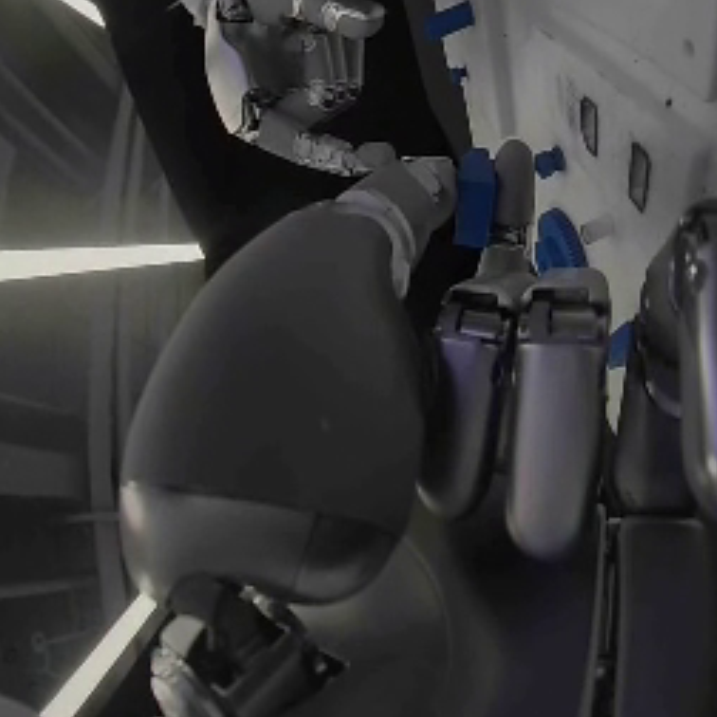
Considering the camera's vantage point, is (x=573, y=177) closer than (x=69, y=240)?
Yes

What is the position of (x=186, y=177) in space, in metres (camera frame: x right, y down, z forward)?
(-0.688, -0.530, 1.365)

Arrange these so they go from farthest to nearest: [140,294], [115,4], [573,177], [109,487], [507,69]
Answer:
[140,294]
[109,487]
[115,4]
[507,69]
[573,177]

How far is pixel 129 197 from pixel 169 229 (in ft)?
0.989

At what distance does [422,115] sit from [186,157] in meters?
0.912

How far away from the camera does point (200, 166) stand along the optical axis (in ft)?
4.409

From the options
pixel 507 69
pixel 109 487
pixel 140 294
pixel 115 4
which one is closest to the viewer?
pixel 507 69

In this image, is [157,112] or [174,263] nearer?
[157,112]

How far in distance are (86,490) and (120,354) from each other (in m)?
0.598

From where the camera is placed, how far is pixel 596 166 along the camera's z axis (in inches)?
5.80

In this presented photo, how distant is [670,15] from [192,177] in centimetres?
156.9

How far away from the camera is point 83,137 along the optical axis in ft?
6.138

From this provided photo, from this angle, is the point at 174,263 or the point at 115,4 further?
the point at 174,263

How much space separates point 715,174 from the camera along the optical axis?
0.268ft

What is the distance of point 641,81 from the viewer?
100 mm

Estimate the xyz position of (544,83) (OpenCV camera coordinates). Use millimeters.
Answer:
(100, -114, 167)

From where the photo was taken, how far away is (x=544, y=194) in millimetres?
245

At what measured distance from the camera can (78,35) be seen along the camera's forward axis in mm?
1810

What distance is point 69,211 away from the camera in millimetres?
1780

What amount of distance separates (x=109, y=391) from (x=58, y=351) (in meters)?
0.304

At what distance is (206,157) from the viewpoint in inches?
52.31

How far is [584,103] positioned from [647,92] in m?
0.039

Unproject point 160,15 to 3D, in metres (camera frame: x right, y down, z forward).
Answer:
(-0.750, -0.921, 1.051)
